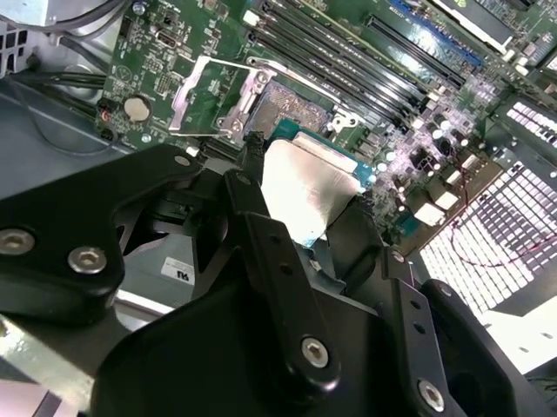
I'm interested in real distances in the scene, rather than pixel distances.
Euclidean the spot at [397, 261]–the spot at [447, 312] - 2.2 cm
the spot at [397, 261] distance from viewpoint - 11.8 cm
the spot at [447, 312] observed depth - 10.3 cm
sensor-to-spot at [435, 213] distance - 30.4 cm
range to the spot at [479, 284] - 24.9 cm
3D distance between the spot at [213, 323] and the spot at [104, 321] - 2.0 cm
larger camera distance the spot at [213, 323] or the spot at [490, 359] - the spot at [490, 359]
the spot at [104, 321] range from camera - 6.3 cm
